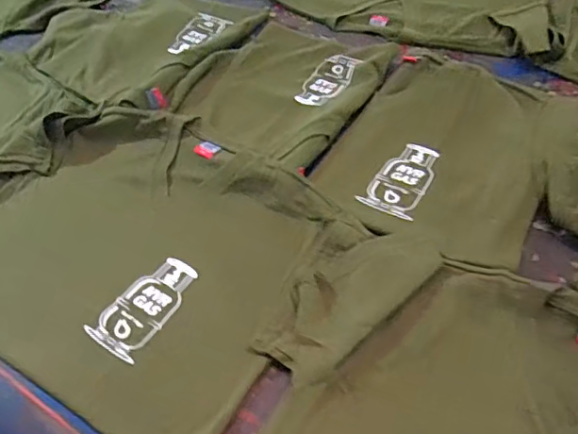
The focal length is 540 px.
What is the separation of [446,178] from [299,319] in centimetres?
27.5

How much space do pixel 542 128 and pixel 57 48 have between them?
0.78 m

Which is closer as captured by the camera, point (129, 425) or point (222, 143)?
point (129, 425)

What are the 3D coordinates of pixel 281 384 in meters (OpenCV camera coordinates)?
(-0.008, 0.167, 0.539)

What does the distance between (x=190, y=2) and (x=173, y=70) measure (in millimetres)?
270

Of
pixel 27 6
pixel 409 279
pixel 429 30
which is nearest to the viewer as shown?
pixel 409 279

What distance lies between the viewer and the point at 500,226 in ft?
2.04

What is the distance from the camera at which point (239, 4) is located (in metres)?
1.01

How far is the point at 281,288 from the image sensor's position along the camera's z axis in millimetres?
608

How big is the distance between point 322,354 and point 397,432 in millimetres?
100

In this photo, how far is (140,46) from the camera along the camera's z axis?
911 millimetres

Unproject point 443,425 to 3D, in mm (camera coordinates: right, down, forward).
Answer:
(144, 193, 504)

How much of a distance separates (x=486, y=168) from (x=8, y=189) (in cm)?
63.0

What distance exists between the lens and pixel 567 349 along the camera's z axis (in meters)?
0.53

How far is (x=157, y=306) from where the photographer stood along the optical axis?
0.61 metres

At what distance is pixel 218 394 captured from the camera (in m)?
0.53

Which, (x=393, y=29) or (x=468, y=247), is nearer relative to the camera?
(x=468, y=247)

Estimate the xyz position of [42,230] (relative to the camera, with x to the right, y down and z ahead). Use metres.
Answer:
(-0.311, 0.017, 0.683)

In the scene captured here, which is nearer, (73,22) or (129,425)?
(129,425)

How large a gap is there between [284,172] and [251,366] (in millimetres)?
246

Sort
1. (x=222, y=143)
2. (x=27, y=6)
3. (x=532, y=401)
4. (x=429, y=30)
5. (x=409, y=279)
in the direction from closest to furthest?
(x=532, y=401), (x=409, y=279), (x=222, y=143), (x=429, y=30), (x=27, y=6)

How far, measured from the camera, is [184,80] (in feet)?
2.69

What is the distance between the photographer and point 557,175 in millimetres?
644
